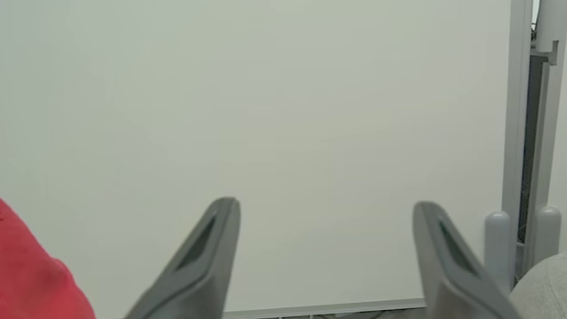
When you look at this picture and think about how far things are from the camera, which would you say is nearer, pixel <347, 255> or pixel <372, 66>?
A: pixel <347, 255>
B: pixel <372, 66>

B

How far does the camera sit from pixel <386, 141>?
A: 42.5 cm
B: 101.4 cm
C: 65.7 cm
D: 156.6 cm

C

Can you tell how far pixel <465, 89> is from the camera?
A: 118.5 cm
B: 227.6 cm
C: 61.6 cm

C

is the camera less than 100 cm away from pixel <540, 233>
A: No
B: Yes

B

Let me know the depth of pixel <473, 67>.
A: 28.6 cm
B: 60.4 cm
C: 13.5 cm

B

